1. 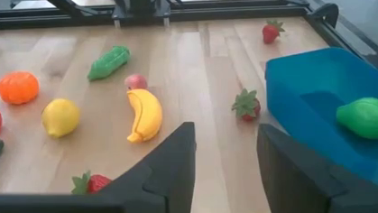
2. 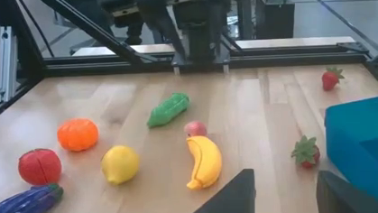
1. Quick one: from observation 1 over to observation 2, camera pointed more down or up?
up
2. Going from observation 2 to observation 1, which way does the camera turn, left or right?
right
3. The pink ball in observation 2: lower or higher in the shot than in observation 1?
lower
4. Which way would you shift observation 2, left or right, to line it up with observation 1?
left
